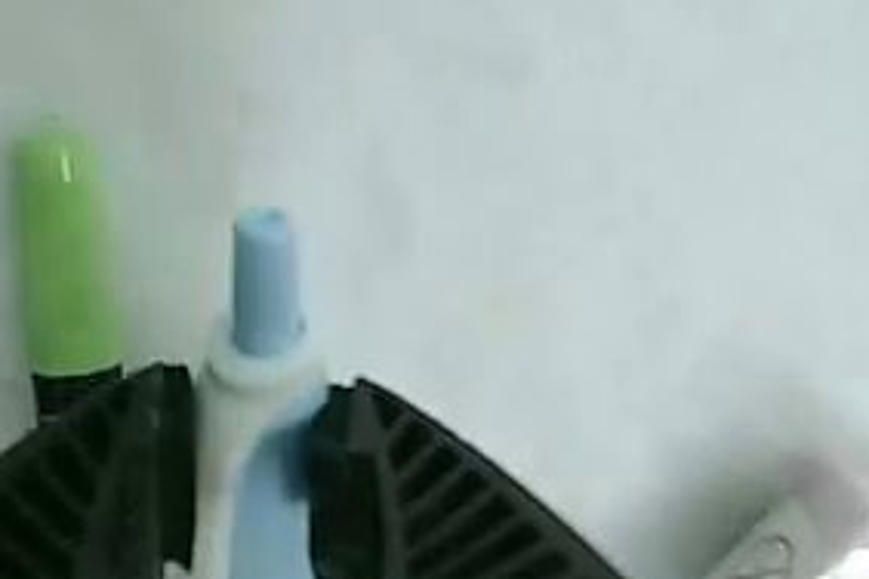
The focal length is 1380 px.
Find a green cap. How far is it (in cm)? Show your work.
Pixel: (72, 309)
Endpoints: (56, 124), (75, 372)
Apparent span = √((75 − 56)² + (372 − 124)²) = 249 px
Actual span ≈ 3.0 cm
Depth = focal length × actual span / apparent span = 1380 × 3.0 / 249 = 16.6 cm
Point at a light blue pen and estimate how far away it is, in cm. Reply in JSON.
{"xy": [263, 386], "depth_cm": 13.3}
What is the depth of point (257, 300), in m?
0.131
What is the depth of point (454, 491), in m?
0.118
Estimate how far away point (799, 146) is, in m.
0.167
